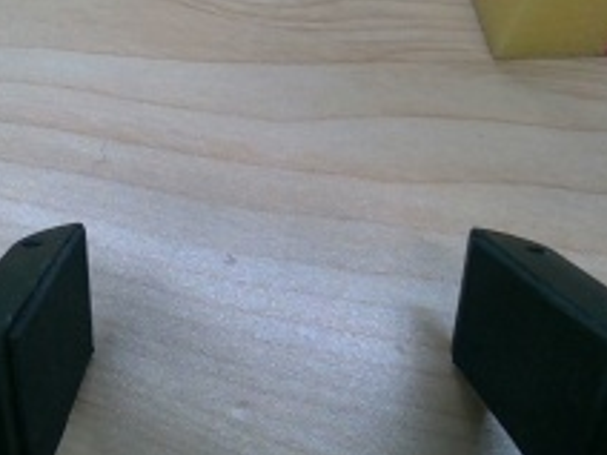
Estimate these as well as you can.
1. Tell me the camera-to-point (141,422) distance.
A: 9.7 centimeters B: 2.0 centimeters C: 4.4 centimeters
A
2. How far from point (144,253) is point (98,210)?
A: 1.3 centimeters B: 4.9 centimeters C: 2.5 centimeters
A
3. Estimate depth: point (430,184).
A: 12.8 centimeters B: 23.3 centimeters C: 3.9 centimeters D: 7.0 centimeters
A
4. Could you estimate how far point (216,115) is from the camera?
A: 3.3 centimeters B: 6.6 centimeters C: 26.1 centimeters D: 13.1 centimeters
D
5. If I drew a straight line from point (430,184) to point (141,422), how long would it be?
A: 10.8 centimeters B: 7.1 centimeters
B
